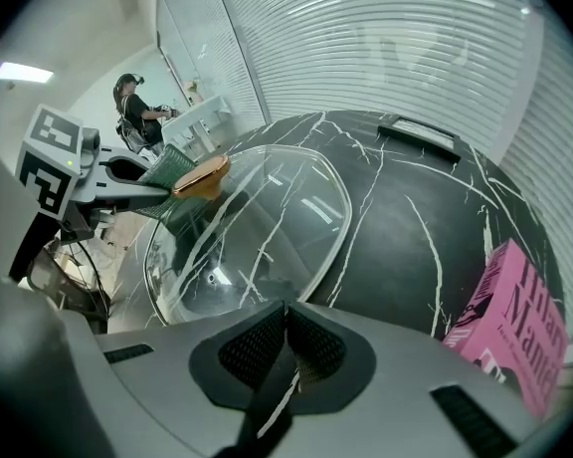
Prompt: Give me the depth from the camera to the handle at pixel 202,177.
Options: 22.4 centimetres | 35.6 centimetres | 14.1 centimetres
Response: 14.1 centimetres

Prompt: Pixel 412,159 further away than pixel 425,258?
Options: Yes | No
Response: Yes

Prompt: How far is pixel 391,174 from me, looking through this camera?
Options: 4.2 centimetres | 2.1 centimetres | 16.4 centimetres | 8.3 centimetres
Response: 16.4 centimetres

